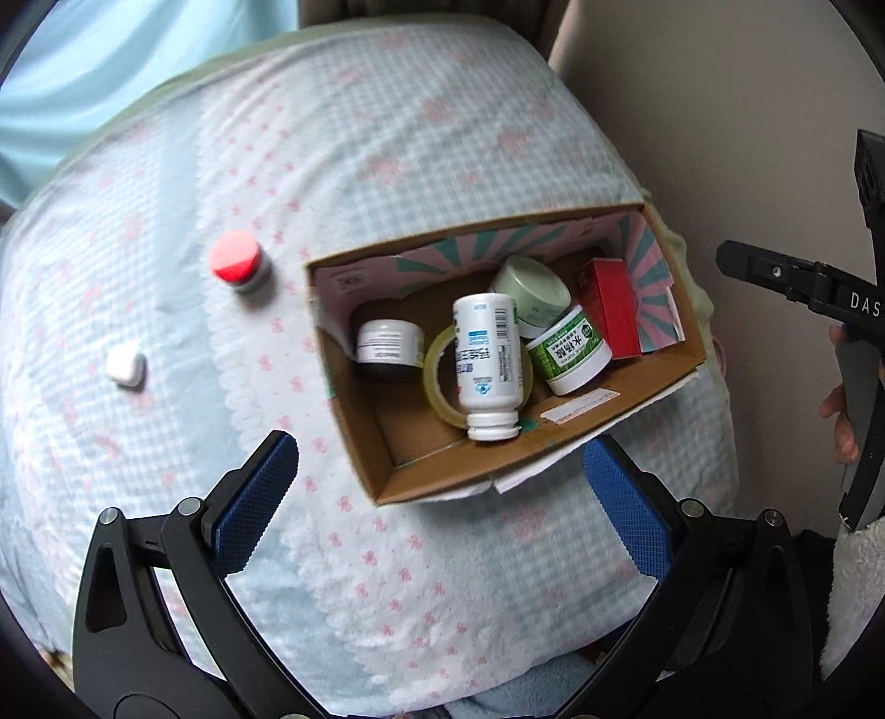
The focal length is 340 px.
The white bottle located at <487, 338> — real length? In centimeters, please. Around 11.0 cm, longest side.
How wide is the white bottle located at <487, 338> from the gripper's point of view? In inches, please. Just about 2.0 in.
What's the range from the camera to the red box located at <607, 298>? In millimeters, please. About 296 mm from the camera.
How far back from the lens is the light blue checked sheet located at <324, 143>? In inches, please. Roughly 13.6 in from the viewpoint.
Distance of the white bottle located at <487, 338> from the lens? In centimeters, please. Roughly 24.3 cm from the viewpoint.
